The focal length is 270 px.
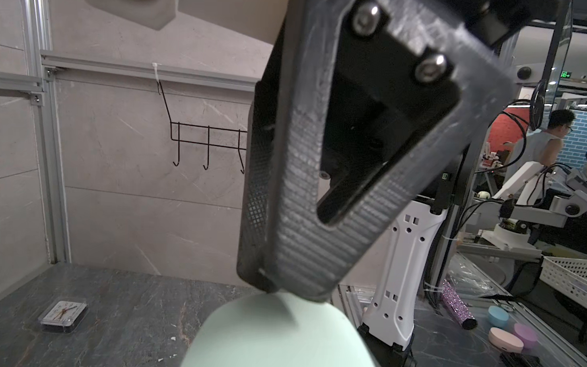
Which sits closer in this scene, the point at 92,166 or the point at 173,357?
the point at 173,357

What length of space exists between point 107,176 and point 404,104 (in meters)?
0.788

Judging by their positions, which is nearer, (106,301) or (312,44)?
(312,44)

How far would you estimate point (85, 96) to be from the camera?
627mm

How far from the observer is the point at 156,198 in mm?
691

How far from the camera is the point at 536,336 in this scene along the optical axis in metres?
0.639

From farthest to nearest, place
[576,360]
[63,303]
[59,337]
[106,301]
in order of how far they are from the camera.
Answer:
[576,360]
[106,301]
[63,303]
[59,337]

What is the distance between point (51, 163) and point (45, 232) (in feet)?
0.565

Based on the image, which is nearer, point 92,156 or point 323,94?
point 323,94

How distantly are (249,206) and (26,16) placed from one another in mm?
804

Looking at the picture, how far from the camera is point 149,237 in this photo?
0.718 meters

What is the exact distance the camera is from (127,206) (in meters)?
0.696

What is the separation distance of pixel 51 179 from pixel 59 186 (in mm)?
25

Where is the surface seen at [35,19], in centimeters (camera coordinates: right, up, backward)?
(-57.0, 33.7, -56.4)

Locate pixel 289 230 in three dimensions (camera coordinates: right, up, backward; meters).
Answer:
(-0.001, -0.010, -0.061)

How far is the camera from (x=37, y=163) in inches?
24.62

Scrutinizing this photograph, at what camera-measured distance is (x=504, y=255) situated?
1.103 m

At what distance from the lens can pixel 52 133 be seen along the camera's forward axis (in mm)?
633

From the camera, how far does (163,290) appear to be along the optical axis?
2.071ft

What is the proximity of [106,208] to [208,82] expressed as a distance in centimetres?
43.0

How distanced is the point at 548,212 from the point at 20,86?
48.25 inches

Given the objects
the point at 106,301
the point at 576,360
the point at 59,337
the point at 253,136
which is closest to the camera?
the point at 253,136

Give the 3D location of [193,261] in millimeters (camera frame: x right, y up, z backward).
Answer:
(-283, -205, -736)
